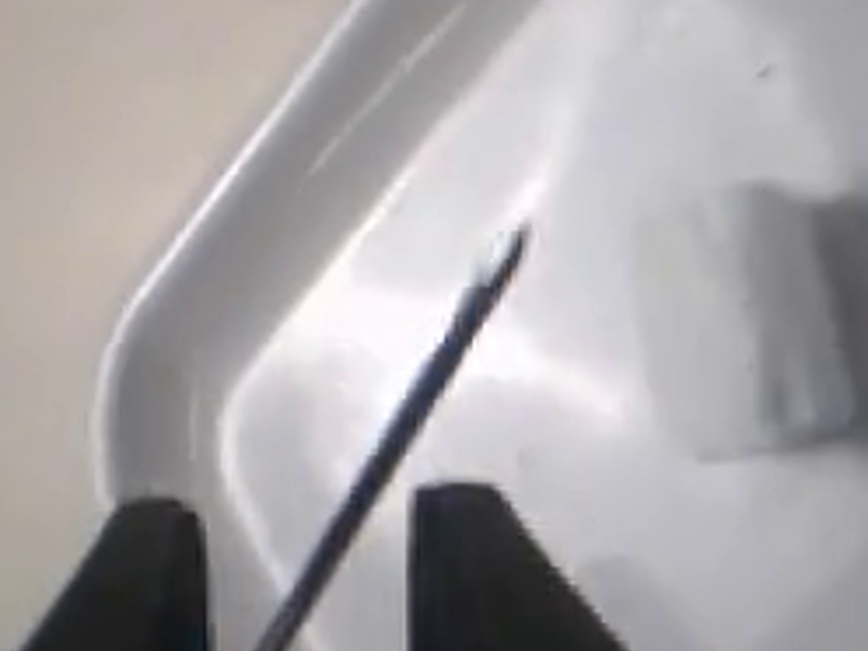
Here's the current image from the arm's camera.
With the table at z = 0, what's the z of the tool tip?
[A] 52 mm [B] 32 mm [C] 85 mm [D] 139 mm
[C] 85 mm
